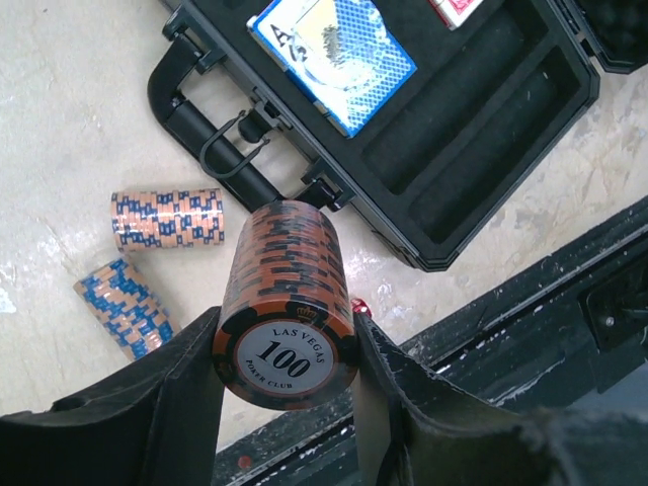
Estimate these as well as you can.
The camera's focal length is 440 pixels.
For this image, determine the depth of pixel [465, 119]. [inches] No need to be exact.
Close to 13 in.

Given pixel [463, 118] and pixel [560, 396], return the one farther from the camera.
That would be pixel [560, 396].

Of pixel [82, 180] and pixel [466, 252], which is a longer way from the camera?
Pixel [466, 252], by depth.

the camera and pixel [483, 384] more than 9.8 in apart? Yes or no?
yes

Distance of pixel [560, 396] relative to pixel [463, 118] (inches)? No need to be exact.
Around 12 in, point to point.

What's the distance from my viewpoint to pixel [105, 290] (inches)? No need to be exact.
11 in, roughly.

